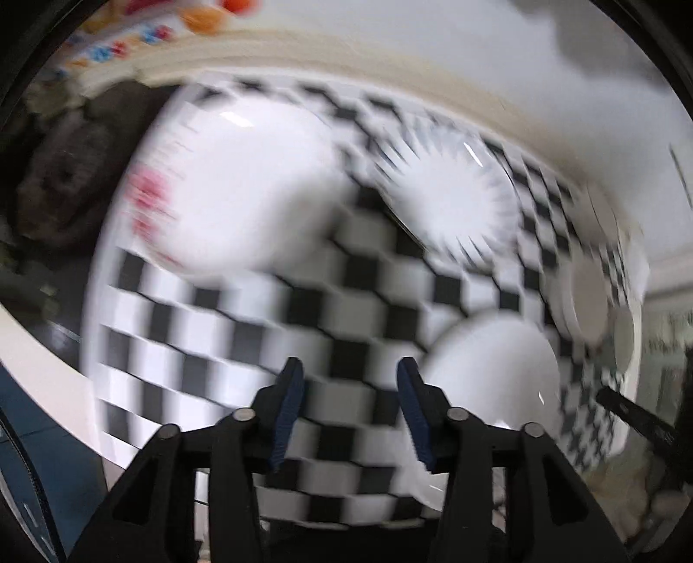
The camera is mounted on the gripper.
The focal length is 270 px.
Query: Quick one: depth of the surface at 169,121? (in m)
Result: About 0.292 meters
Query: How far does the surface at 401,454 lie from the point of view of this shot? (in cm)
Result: About 30.3 centimeters
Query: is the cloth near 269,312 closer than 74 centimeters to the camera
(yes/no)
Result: Yes
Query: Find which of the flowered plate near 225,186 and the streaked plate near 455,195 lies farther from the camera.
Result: The streaked plate
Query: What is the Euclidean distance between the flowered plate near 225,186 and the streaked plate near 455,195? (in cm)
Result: About 33.4 centimeters
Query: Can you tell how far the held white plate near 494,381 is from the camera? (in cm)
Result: About 32.1 centimeters
